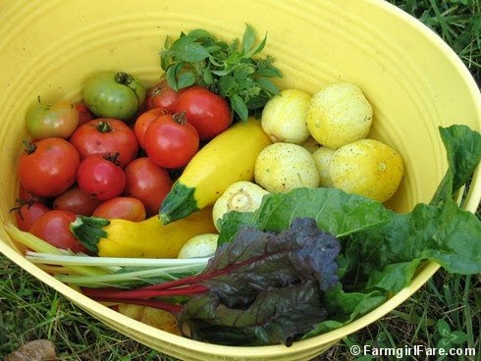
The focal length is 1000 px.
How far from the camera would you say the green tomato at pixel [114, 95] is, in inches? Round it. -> 42 inches.
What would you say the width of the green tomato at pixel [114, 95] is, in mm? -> 65 millimeters.
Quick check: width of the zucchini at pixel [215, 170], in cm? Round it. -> 5 centimeters.
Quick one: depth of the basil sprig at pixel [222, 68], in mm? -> 1047 millimeters.
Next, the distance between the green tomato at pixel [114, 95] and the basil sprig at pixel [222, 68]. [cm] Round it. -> 12 centimeters.
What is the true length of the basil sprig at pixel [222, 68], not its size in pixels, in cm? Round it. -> 13 centimeters.
